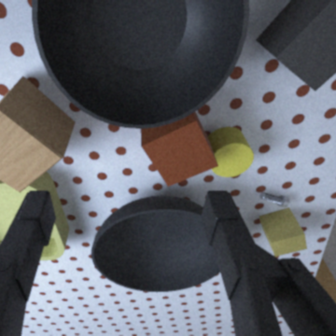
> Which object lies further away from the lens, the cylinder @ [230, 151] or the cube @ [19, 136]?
cylinder
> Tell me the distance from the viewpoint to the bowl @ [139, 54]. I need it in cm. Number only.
21.2
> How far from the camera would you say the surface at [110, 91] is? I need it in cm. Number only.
21.0
